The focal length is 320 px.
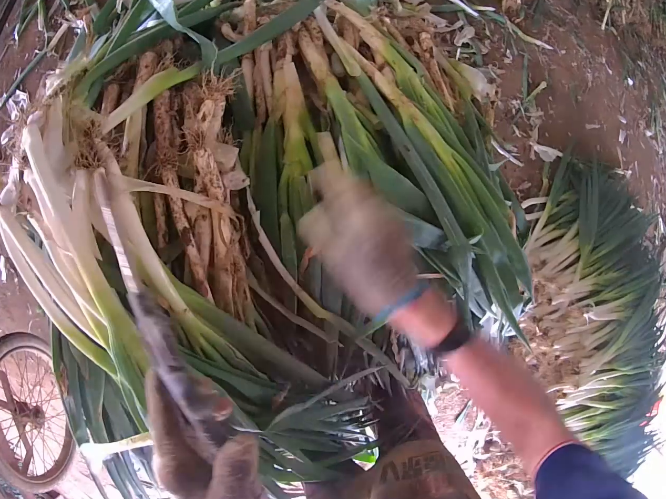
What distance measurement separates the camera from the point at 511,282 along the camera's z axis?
22.33 inches

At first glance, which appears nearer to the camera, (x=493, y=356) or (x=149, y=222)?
(x=493, y=356)

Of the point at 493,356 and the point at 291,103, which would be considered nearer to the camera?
the point at 493,356

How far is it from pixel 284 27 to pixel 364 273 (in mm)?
502

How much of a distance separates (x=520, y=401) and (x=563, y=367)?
3.823ft

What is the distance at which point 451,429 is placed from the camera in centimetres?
141.9

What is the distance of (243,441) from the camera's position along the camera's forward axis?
176 millimetres

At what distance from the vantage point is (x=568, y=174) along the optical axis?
4.068 ft

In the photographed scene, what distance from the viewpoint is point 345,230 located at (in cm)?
31.4

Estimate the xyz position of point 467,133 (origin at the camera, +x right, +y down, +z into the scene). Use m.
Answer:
(0.312, -0.265, 0.663)

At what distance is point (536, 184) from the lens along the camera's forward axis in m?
1.257

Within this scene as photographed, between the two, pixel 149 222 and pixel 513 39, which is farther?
pixel 513 39

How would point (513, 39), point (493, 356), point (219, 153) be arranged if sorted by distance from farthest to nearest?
1. point (513, 39)
2. point (219, 153)
3. point (493, 356)

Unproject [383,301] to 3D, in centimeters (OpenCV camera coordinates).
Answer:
(5.0, 5.1, 31.2)

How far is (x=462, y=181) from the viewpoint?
541 mm

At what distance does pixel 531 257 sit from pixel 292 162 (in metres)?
1.202

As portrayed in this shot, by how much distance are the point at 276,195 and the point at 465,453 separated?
1.762 metres

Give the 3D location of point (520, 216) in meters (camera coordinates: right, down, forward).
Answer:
(0.506, -0.087, 0.763)

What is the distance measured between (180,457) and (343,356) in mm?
511

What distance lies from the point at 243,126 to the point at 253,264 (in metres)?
0.257

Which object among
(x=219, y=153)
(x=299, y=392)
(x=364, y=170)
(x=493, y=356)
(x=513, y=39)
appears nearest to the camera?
(x=493, y=356)

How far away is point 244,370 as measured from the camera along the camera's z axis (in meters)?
0.485

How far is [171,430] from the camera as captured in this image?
0.189 m
